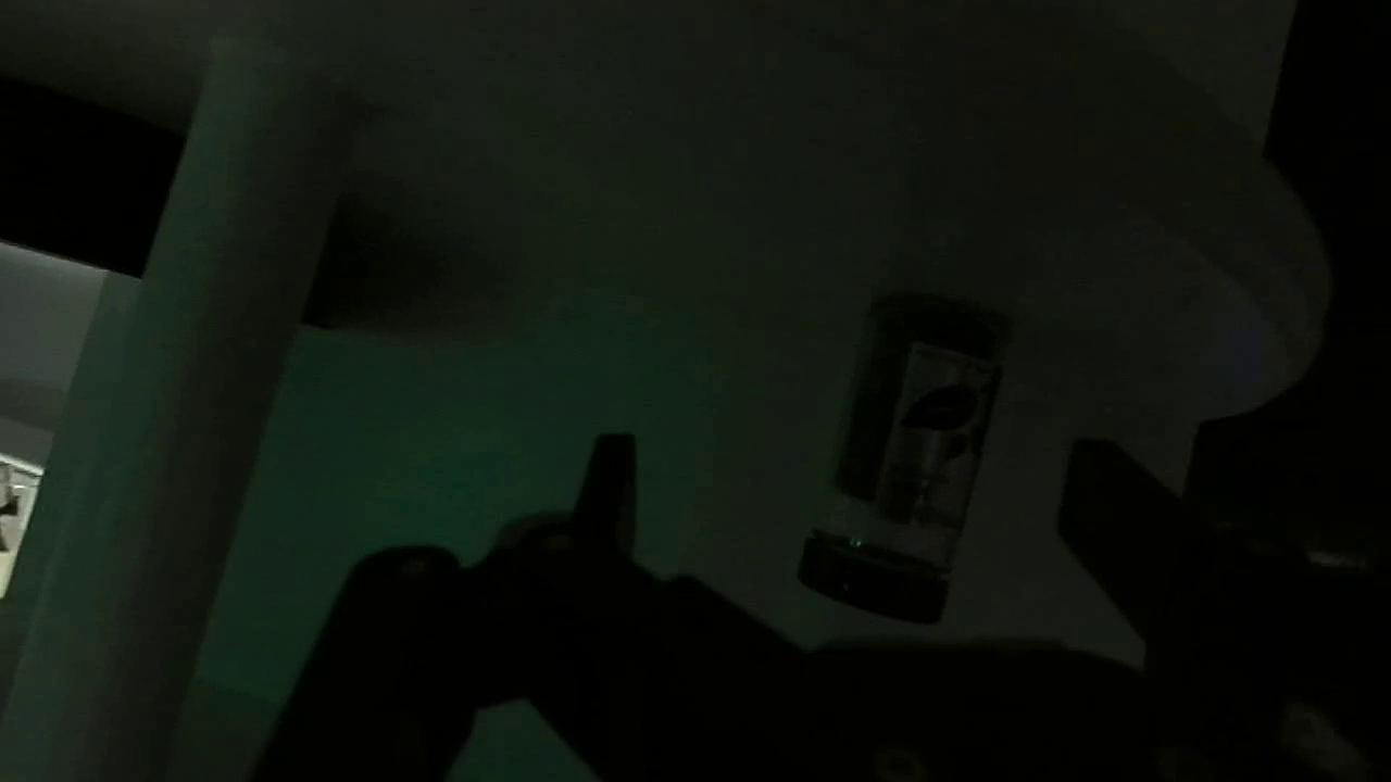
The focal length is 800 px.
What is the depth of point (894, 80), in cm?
11.4
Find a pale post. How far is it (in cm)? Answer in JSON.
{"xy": [218, 327], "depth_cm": 16.8}
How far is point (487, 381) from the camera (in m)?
0.388
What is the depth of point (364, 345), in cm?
40.2
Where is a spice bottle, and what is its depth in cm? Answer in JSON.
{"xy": [924, 456], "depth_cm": 22.0}
